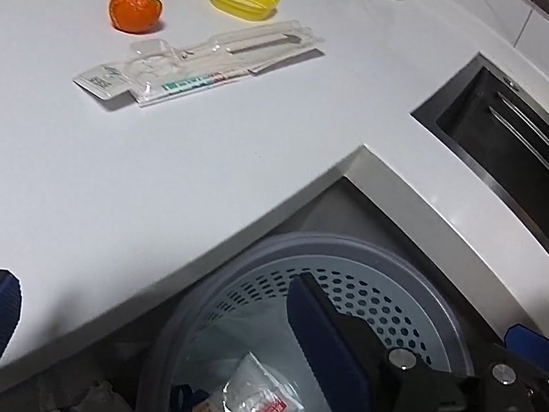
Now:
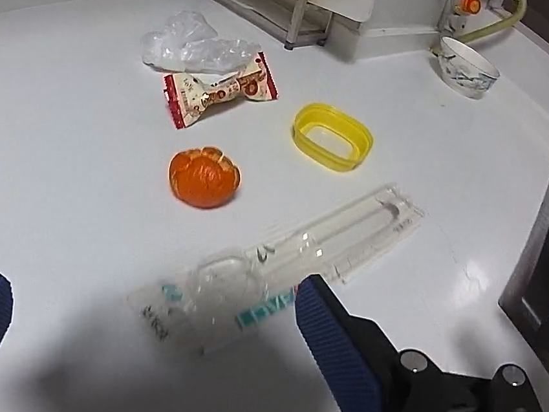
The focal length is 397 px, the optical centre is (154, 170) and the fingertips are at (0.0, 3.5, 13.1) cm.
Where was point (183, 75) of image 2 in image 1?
out of view
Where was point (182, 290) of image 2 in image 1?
[121, 71]
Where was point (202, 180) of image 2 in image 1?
[132, 4]
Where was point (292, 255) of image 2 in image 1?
[208, 57]
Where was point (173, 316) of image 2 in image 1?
[114, 84]
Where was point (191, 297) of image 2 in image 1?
[128, 75]
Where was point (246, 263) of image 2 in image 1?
[171, 59]
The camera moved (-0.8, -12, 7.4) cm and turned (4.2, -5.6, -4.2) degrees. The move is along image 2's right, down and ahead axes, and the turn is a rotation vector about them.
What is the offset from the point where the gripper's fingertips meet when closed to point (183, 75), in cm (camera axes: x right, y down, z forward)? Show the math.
In image 1: out of view, so can't triangulate
Depth ≈ 32.4 cm
Right of the camera ≈ 2.4 cm
Down from the camera ≈ -8.0 cm
Offset = (right, down, depth) - fingertips = (2.4, -8.0, 32.4) - (0.0, 3.5, 13.1) = (2.4, -11.5, 19.3) cm
If I closed now, would that point be between the fingertips? no
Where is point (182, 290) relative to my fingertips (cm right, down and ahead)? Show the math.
In image 1: (121, 71)
Lens distortion: small
Without the rotation = (121, 71) rotated by (-4.2, 5.6, 4.2) degrees = (166, 101)
Disparity in y = 101 - 290 = -189 px
Pixels from centre = 101 - 170 = -69 px
Depth = (focal length · move down - pixels from centre · move ahead) / disparity = (397 · (-12) - (-69) · 7.4) / (-189) = (-4764 - (-510.6)) / (-189) = -4253.4 / (-189) = 22.5 cm
Right of the camera ≈ 1.6 cm
Down from the camera ≈ 7.0 cm
Offset = (right, down, depth) - fingertips = (1.6, 7.0, 22.5) - (0.0, 3.5, 13.1) = (1.6, 3.5, 9.4) cm
If I closed now, would that point be between the fingertips? no
